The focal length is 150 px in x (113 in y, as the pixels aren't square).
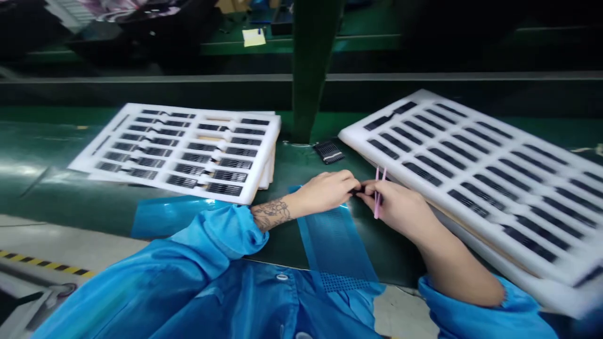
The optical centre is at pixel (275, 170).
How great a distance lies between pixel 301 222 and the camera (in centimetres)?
30.8

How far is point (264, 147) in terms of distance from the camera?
295 millimetres

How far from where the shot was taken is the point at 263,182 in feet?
0.994

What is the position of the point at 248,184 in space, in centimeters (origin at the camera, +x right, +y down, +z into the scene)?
(-4.9, 3.3, 26.7)

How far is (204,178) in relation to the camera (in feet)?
0.932

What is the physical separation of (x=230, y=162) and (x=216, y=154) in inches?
1.47

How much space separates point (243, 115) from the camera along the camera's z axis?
34.0 cm

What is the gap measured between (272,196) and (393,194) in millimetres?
222

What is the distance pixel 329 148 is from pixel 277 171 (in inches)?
5.70

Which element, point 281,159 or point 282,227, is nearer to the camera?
point 282,227

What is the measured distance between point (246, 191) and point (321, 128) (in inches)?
12.05

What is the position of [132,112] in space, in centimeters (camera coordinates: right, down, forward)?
(-36.7, -19.6, 37.8)

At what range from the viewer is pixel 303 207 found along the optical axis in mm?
253

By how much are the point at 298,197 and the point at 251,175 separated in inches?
3.98

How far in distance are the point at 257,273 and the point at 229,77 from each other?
0.830 metres

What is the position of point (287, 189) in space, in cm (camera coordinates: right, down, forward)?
(2.7, 5.9, 34.1)

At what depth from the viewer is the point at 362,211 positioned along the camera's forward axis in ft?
1.053

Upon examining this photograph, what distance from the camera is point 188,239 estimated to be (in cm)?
23.3

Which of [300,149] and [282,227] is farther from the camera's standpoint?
[300,149]

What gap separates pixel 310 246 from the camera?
11.41 inches
